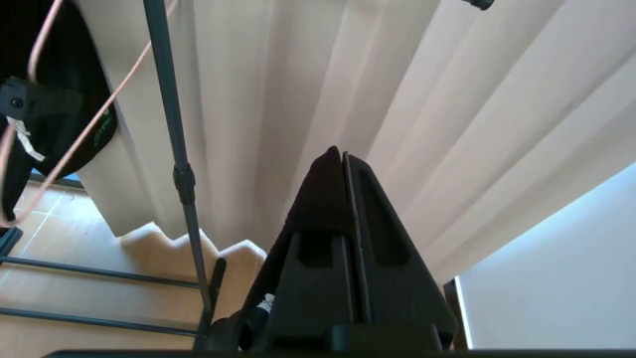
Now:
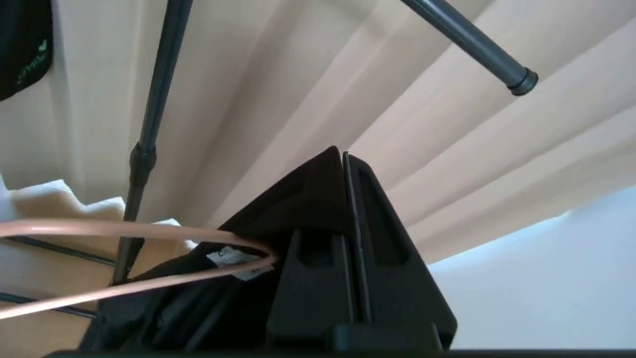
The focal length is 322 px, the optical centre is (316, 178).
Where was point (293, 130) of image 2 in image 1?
[322, 129]
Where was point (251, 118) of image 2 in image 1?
[282, 127]
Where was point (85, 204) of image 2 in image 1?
[173, 239]
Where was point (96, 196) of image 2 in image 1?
[179, 230]
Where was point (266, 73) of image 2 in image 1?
[279, 81]
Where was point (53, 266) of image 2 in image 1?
[158, 295]
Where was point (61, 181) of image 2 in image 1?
[152, 223]
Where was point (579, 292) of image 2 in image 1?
out of view
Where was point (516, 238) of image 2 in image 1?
[605, 186]
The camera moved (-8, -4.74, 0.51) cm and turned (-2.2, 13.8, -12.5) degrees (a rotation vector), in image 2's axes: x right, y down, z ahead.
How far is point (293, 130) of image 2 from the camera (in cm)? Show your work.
Match in image 1: (322, 129)
Lens distortion: small
With the camera's turn undone = (322, 129) rotated by (2.2, -13.8, 12.5) degrees = (256, 109)
Parallax in x = 256 - 293 = -37 px
Pixels from centre = 256 - 316 = -60 px
Depth = (focal length × move right - pixels from centre × move ahead) / parallax = (322 × (-8) - (-60) × 0.51) / (-37) = (-2576 - (-30.6)) / (-37) = -2545.4 / (-37) = 68.8 cm
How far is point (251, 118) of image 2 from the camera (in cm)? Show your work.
Match in image 1: (282, 127)
Lens distortion: small
With the camera's turn undone = (282, 127) rotated by (2.2, -13.8, 12.5) degrees = (214, 96)
Parallax in x = 214 - 251 = -37 px
Pixels from centre = 214 - 316 = -102 px
Depth = (focal length × move right - pixels from centre × move ahead) / parallax = (322 × (-8) - (-102) × 0.51) / (-37) = (-2576 - (-52.02)) / (-37) = -2523.98 / (-37) = 68.2 cm
